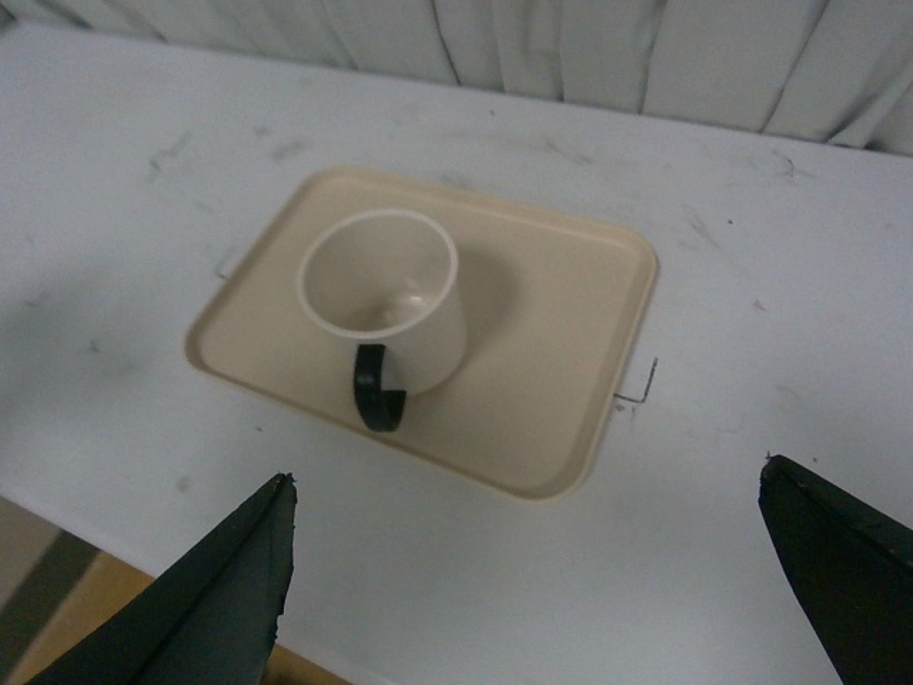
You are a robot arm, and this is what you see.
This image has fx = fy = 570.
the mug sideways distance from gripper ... 3 inches left.
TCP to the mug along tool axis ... 12 inches.
